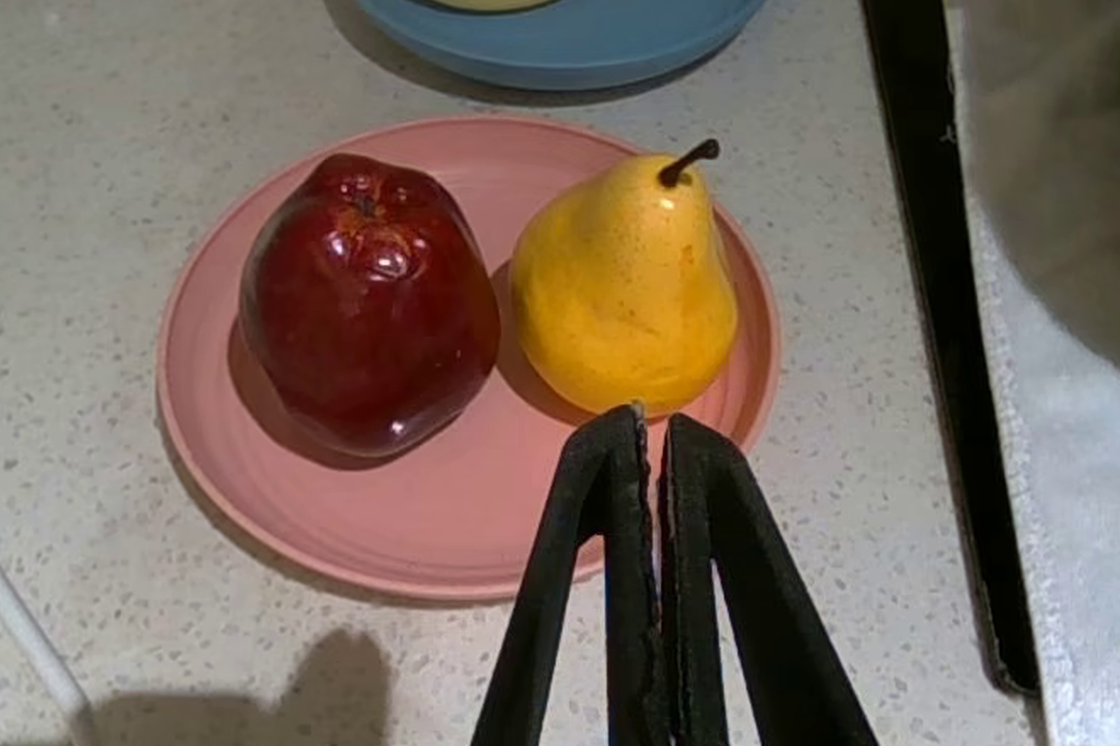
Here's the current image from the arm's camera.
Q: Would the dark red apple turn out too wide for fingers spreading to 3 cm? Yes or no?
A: yes
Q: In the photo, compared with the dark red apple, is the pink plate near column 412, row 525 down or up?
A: down
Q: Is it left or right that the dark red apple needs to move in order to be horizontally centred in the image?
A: right
